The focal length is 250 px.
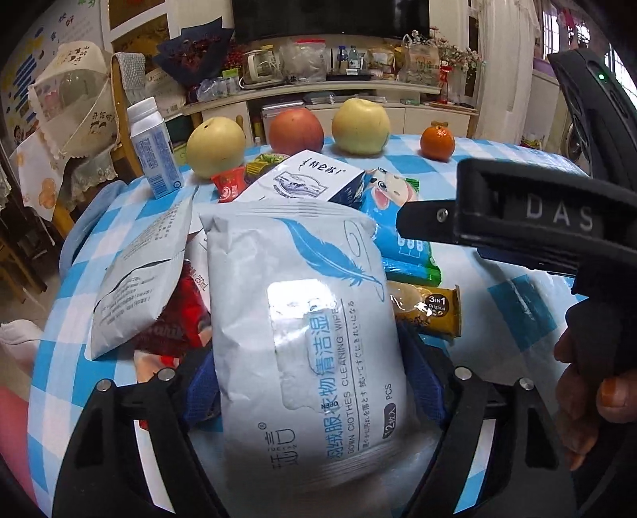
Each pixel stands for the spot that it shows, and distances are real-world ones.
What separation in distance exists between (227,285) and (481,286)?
0.169 meters

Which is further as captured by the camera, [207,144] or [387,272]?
[207,144]

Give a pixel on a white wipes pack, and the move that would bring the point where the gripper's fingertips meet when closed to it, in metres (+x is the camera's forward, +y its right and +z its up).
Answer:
(311, 331), offset (-0.041, -0.001, 0.008)

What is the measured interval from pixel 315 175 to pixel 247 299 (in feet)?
0.323

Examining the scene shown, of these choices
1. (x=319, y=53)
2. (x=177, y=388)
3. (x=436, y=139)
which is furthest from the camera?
(x=319, y=53)

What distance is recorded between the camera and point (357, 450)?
7.7 cm

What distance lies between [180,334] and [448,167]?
1.125 ft

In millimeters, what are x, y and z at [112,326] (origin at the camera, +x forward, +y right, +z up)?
(100, -116, -38)

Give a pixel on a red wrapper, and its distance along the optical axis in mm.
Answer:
[179, 319], 102 mm

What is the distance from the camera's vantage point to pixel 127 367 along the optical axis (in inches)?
4.71

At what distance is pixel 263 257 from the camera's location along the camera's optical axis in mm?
99

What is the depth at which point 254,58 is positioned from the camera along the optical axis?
0.862 m

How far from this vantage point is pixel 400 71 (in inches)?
42.26

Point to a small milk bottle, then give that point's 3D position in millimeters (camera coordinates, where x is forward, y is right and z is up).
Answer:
(153,148), at (228, -197, 137)

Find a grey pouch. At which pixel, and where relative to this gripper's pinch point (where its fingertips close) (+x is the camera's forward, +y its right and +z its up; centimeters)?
(139, 271), offset (-2.3, -9.5, 2.9)

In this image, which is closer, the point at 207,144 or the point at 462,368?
the point at 462,368

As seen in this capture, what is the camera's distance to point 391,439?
0.270 feet

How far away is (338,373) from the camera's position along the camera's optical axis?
86 millimetres

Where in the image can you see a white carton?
[303, 183]

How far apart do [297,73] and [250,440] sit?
132.1 cm

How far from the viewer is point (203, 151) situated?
0.250 m

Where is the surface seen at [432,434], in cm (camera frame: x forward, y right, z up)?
(9.0, 6.0, -8.9)
